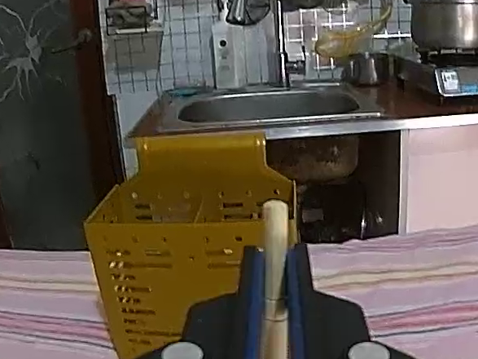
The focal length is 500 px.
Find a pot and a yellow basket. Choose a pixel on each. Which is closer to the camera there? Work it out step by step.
Pot: pixel (453, 16), depth ≈ 122.7 cm
Yellow basket: pixel (168, 237), depth ≈ 33.8 cm
Depths: 33.8 < 122.7
Closer to the camera: yellow basket
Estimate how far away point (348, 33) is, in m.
1.58
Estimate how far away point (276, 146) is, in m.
1.17
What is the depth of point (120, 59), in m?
1.60
